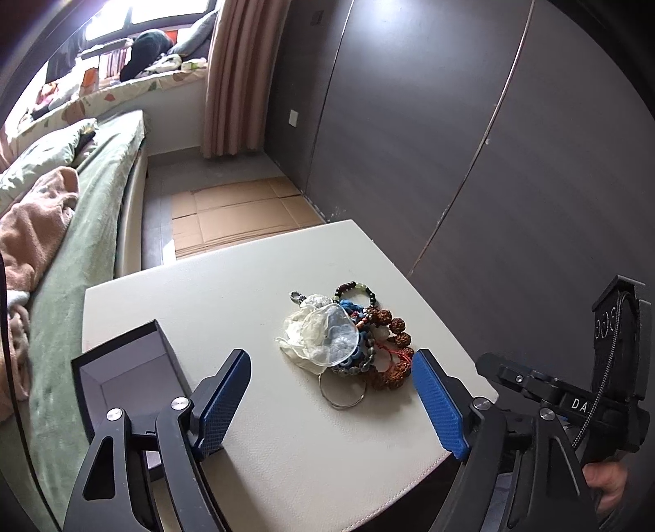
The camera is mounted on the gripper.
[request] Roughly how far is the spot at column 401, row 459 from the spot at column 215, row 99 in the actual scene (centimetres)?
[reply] 162.9 centimetres
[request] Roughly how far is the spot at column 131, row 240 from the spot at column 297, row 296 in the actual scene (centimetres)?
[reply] 62.6 centimetres
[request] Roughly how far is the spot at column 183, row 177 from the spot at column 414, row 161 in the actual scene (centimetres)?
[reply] 126.2 centimetres
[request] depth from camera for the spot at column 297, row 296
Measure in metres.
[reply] 0.296 metres
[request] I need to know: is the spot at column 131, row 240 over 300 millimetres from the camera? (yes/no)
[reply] yes
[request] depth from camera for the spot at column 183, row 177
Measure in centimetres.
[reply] 119.7 centimetres
